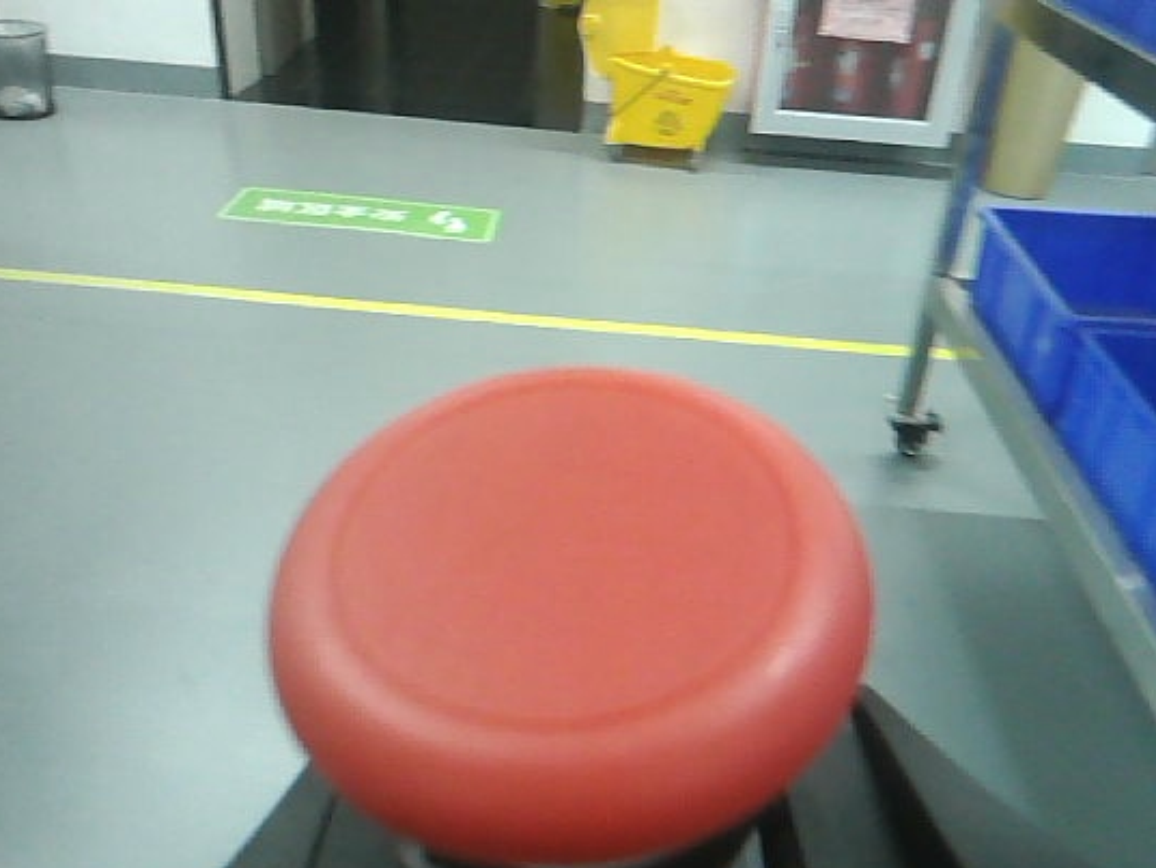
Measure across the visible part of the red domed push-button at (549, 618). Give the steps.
Real size ≈ 4.3 cm
Opposite edges: (269, 644), (872, 589)
Size in pixels = √((872 − 269)² + (644 − 589)²) = 606 px
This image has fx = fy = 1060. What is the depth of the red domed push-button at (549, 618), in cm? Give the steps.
Depth = focal length × real size ÷ size in pixels = 1060 × 4.3 ÷ 606 = 7.5 cm
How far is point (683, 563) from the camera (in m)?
0.076
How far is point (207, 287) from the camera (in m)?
2.625
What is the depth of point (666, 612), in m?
0.073
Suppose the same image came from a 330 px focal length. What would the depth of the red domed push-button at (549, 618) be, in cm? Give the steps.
Depth = focal length × real size ÷ size in pixels = 330 × 4.3 ÷ 606 = 2.3 cm
